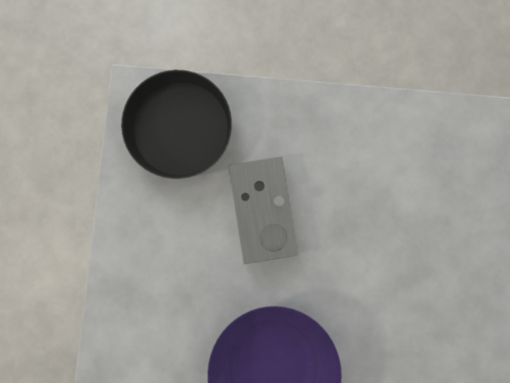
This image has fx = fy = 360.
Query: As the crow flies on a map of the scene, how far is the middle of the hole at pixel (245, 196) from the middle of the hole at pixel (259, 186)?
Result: about 2.1 centimeters
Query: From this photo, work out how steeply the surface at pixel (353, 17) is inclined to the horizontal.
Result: about 0°
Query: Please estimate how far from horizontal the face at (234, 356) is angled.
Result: about 30°
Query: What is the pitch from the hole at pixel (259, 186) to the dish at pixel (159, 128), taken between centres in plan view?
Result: about 12.4 centimeters
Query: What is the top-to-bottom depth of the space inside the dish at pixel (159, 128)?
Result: about 2.4 centimeters
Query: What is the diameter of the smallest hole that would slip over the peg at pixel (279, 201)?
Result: about 1.2 centimeters
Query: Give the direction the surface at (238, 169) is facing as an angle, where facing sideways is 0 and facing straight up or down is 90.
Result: about 90°
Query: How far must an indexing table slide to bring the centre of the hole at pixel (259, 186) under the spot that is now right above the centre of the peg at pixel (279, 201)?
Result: about 2.9 centimeters
